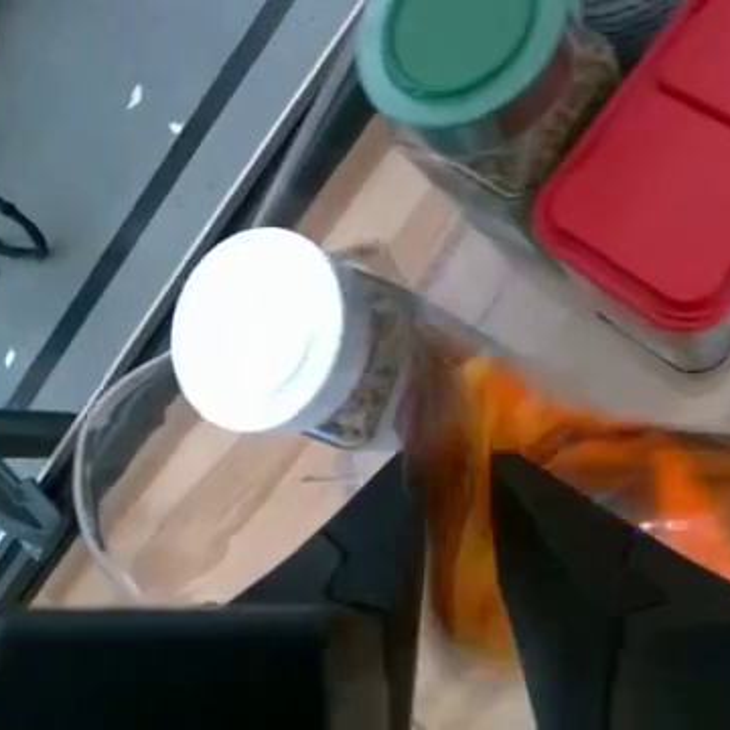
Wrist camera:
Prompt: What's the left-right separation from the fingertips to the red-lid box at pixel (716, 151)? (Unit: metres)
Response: 0.052 metres right.

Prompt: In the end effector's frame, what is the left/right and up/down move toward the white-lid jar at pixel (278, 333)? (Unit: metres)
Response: 0.035 metres left, then 0.016 metres up.

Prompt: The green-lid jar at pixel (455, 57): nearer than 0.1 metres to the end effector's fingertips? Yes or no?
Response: Yes.

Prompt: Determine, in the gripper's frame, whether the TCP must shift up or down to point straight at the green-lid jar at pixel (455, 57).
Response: Up.

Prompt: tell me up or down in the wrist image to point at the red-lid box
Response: Up.

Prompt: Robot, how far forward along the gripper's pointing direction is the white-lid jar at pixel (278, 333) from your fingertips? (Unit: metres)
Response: 0.033 metres.

